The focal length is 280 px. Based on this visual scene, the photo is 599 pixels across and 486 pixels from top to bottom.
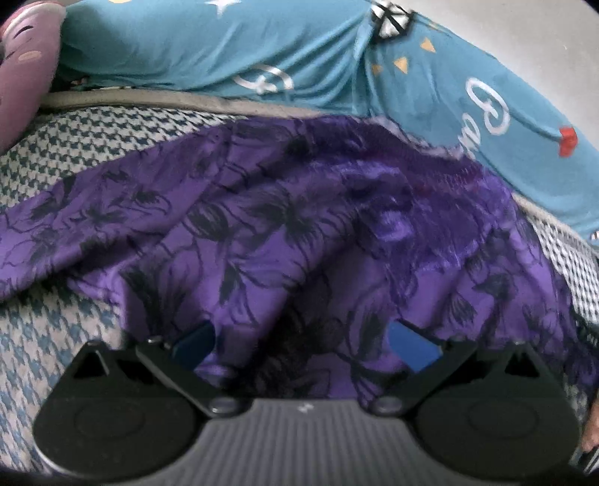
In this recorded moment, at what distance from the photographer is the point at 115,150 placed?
0.753ft

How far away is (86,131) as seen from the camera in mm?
236

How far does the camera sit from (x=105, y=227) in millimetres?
166

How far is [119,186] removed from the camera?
200 millimetres

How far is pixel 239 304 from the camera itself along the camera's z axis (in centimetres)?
16.5

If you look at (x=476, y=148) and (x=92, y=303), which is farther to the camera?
(x=476, y=148)

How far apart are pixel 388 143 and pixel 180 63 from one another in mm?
282

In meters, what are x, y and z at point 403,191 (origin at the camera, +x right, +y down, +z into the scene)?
(0.088, -0.059, 0.236)

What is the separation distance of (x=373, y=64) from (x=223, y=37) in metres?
0.184

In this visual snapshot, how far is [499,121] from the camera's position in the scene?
0.274 metres

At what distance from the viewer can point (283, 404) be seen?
0.061 meters

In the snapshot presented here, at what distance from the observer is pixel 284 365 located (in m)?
0.162

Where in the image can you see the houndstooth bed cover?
(48, 337)

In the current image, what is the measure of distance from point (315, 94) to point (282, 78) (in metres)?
0.045

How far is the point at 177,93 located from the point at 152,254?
0.817 ft

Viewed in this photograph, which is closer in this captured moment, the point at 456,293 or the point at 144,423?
the point at 144,423

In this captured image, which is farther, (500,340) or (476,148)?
(476,148)

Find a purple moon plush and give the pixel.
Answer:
(26, 74)

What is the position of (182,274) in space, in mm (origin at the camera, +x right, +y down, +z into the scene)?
(-80, 11, 171)
